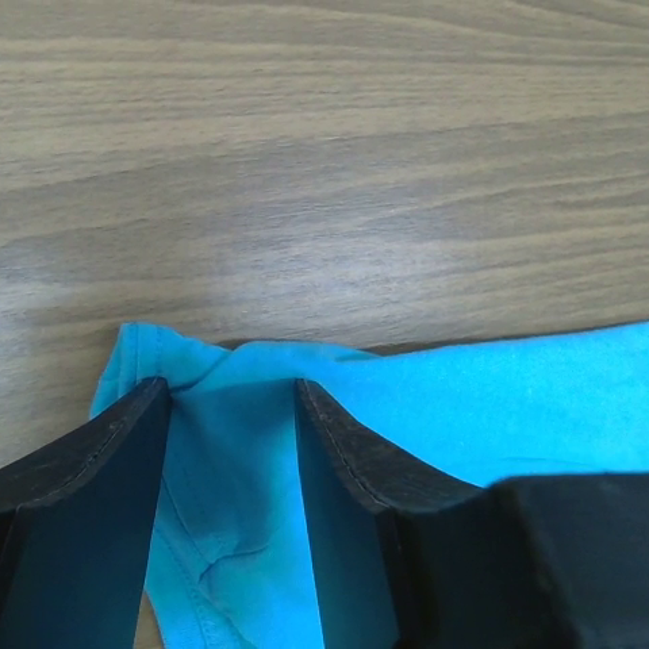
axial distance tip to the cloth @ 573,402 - 1.5 centimeters.
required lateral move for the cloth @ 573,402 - Right.
